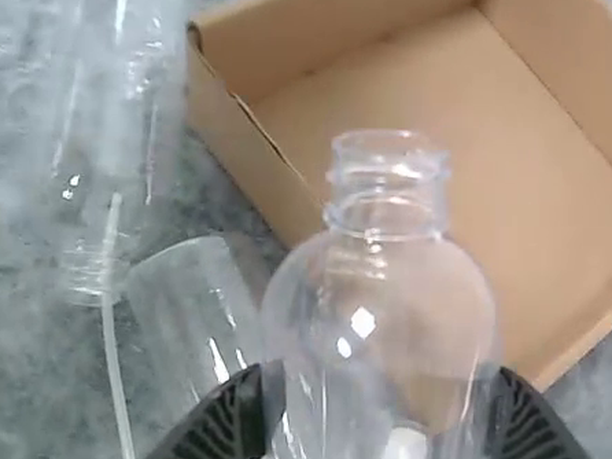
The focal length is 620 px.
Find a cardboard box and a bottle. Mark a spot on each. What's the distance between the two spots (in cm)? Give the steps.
Cardboard box: pixel (594, 177), depth ≈ 28.1 cm
Bottle: pixel (378, 312), depth ≈ 12.2 cm
Difference in the image plane ≈ 10.9 cm
Depth difference = 28.1 − 12.2 = 15.9 cm
Straight-line distance = √(difference in the image plane² + depth difference²) = √(10.9² + 15.9²) = 19.3 cm
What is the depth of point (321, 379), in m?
0.122
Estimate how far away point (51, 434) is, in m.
0.192
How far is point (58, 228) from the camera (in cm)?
21.8
